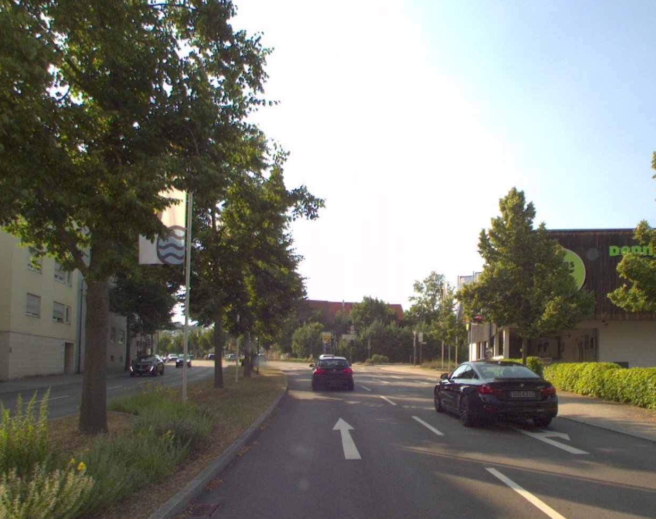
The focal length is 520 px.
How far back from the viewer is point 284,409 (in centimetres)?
1420

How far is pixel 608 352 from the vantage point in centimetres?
3320

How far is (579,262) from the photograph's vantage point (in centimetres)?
3070

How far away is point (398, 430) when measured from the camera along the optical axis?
32.7 feet

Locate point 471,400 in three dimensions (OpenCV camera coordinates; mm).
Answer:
(2988, 2852, 10221)

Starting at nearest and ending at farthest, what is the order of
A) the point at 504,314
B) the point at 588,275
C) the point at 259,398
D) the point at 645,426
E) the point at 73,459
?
the point at 73,459 → the point at 645,426 → the point at 259,398 → the point at 504,314 → the point at 588,275

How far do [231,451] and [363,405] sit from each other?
815 centimetres

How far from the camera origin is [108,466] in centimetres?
529

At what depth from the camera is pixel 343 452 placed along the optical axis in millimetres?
7654

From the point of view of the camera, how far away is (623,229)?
101 ft

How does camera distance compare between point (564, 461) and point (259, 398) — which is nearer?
point (564, 461)

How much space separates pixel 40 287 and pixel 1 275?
12.4 feet

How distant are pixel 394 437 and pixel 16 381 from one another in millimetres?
26573

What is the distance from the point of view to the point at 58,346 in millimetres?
34273

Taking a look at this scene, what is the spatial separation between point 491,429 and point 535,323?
12221mm

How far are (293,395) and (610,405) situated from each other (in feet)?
34.4

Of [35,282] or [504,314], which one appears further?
[35,282]

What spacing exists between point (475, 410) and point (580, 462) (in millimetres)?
2782

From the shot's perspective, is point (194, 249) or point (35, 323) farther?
point (35, 323)

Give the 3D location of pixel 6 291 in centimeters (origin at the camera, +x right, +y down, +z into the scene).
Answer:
(-1698, 178, 2807)

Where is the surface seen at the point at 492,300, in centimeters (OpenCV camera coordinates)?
(781, 192, 2407)

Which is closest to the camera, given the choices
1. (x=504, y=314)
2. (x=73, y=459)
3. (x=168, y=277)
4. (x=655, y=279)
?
(x=73, y=459)

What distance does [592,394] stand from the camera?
634 inches
